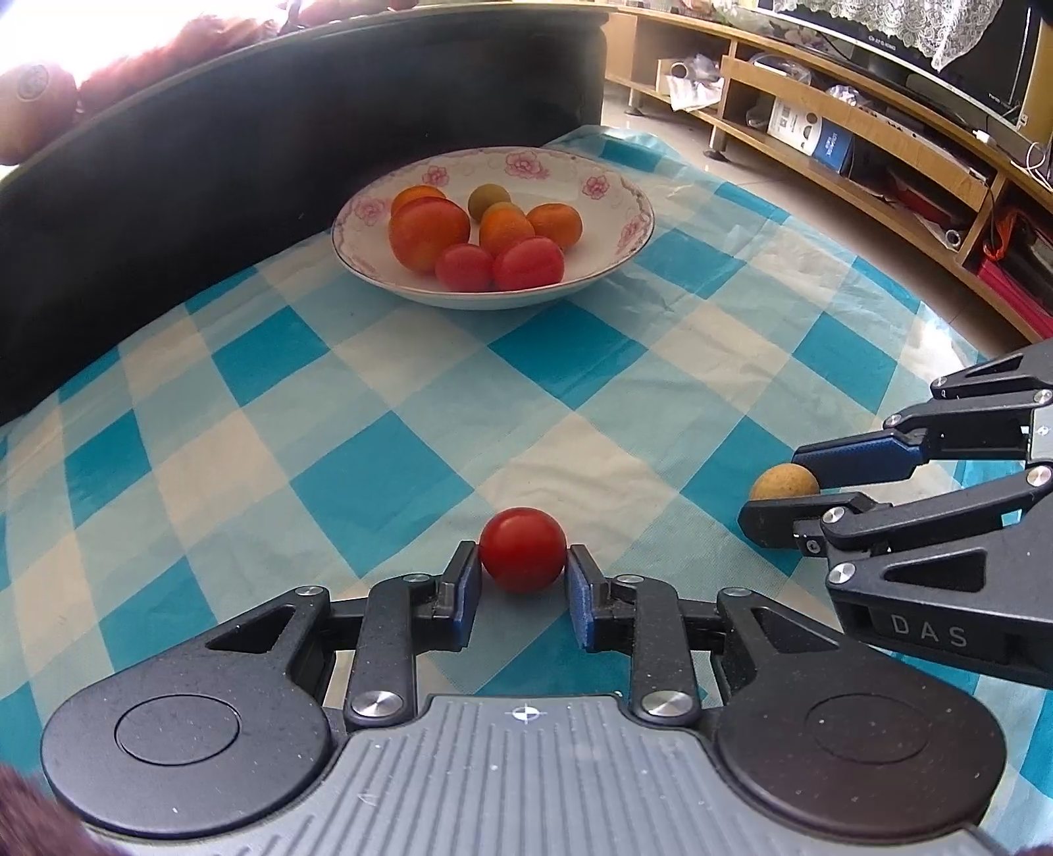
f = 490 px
Prompt: If the robot picked up the red cherry tomato @ (520,542) and set it down at the white floral bowl @ (616,212), would the object move farther from the camera or closer to the camera?
Response: Farther

Prompt: Is the red fruit @ (532,263) wider than a width of 0.6 in?
Response: Yes

Prompt: Given a 2 in finger opening, is the red cherry tomato @ (520,542) too wide?
Response: No

Prompt: Imagine someone sliding the red cherry tomato @ (520,542) over to the blue checked cloth @ (301,426). Right or left, in the image?
Response: Left

Prompt: Quick one: in the image, is the white floral bowl @ (616,212) right of the blue checked cloth @ (301,426) or left of it?
Response: Right

Prompt: which way does the red fruit @ (532,263) need to move to get to the blue checked cloth @ (301,426)? left or right?
Response: Left

Prompt: Measured from the camera, is the red cherry tomato @ (520,542) farther or closer than the red fruit @ (532,263)?
Response: Closer

Prompt: is the blue checked cloth @ (301,426) down or up from the red fruit @ (532,263) in the frame
Response: Down

